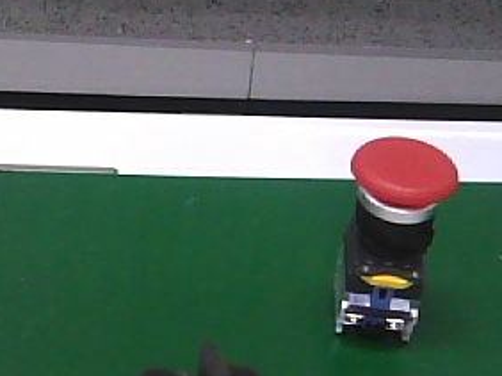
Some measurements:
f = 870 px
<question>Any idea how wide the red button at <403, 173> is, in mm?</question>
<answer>I'd say 38 millimetres.</answer>
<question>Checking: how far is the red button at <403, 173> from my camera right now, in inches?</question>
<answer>Its depth is about 12.9 inches.</answer>
